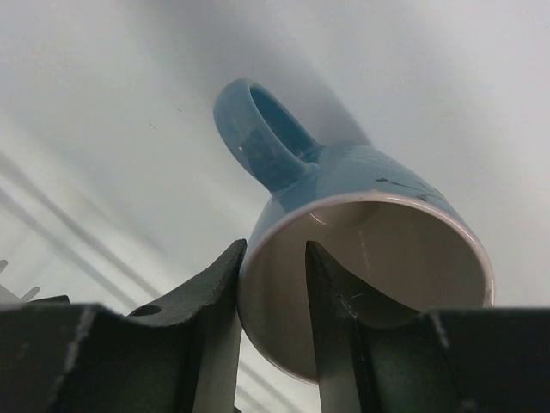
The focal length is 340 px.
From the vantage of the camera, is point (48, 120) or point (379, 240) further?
point (48, 120)

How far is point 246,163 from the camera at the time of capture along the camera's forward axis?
0.104m

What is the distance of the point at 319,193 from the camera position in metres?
0.095

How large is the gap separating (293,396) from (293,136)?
0.250m

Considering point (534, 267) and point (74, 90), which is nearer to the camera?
point (74, 90)

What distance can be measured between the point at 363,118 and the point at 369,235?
0.063 meters

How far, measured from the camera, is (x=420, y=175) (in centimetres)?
19.0

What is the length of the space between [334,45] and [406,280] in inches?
4.57

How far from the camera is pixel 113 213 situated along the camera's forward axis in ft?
0.730

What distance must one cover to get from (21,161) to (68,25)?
93 millimetres

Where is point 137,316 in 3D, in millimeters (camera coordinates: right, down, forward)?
(-29, 22, 68)

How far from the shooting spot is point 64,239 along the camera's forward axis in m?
0.237

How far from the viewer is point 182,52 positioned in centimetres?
17.3

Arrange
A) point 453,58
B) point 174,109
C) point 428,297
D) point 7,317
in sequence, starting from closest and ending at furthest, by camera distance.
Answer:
point 7,317, point 428,297, point 453,58, point 174,109

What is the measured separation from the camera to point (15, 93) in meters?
0.192

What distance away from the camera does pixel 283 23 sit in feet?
0.533

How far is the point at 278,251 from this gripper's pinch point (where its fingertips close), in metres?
0.003

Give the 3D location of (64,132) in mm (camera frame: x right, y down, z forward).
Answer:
(-128, -46, 199)

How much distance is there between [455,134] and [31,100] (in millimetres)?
239

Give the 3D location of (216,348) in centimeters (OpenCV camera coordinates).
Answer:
(-1.4, 3.2, 7.6)

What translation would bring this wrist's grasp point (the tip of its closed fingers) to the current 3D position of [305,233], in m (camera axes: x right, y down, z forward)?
(0.015, -0.003, 0.031)

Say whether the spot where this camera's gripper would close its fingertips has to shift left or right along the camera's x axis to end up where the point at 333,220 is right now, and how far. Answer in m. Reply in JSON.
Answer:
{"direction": "right", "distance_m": 0.032}

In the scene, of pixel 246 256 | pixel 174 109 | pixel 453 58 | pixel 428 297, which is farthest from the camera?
pixel 174 109

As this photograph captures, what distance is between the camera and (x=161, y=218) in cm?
22.0

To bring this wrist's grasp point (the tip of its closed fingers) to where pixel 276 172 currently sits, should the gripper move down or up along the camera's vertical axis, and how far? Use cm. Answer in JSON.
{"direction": "up", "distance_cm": 2.8}

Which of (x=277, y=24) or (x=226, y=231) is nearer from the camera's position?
(x=277, y=24)

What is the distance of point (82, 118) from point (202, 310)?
17.3cm
